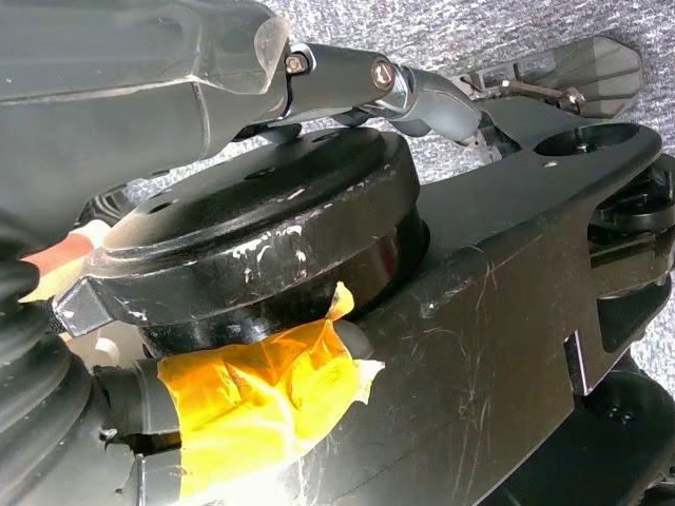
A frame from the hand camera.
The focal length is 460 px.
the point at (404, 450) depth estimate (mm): 152
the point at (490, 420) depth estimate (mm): 169
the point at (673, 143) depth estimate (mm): 531
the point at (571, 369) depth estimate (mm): 194
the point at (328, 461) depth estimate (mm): 141
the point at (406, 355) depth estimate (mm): 144
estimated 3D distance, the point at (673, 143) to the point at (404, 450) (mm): 575
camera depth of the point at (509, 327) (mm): 165
